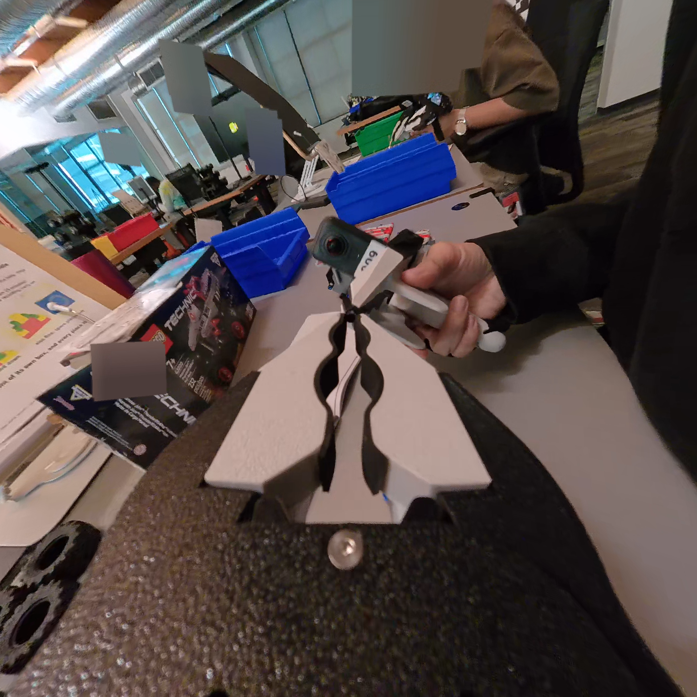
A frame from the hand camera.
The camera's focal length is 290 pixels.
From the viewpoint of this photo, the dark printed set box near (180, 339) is 13.7 in away.
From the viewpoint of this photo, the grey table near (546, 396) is 9.6 in away.
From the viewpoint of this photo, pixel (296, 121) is 46.6 in away.
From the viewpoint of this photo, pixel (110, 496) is 13.2 in away.
